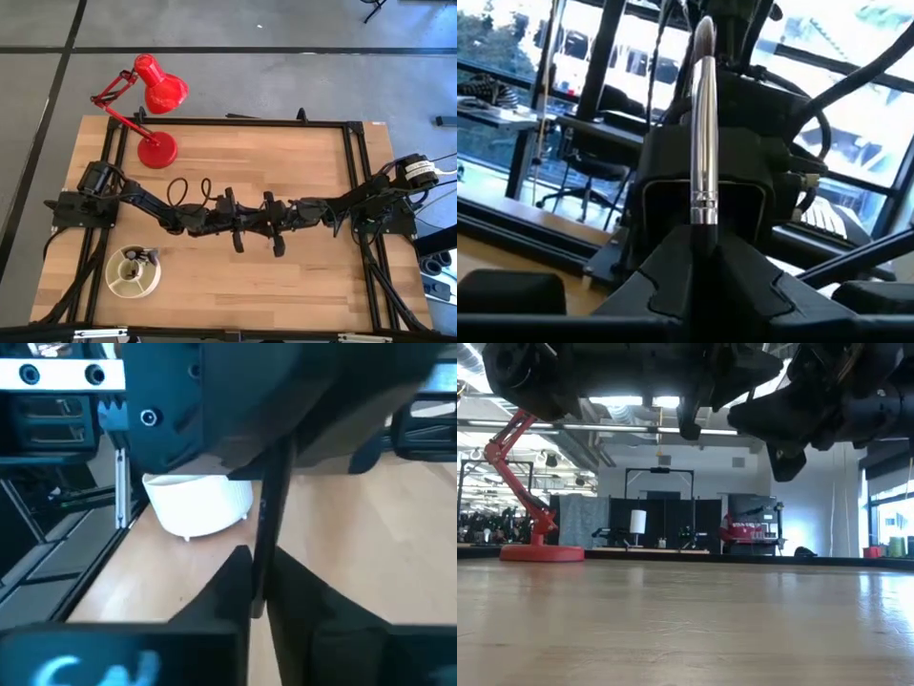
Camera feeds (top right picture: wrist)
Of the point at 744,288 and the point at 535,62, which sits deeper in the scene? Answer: The point at 535,62.
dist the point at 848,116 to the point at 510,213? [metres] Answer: Approximately 2.71 m.
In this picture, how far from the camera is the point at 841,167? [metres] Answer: Approximately 2.86 m.
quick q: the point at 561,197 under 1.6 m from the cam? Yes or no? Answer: No.
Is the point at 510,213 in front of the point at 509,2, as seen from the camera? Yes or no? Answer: Yes.
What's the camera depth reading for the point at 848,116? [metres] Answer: Approximately 2.80 m.
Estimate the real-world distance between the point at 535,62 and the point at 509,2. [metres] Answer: Approximately 0.49 m.
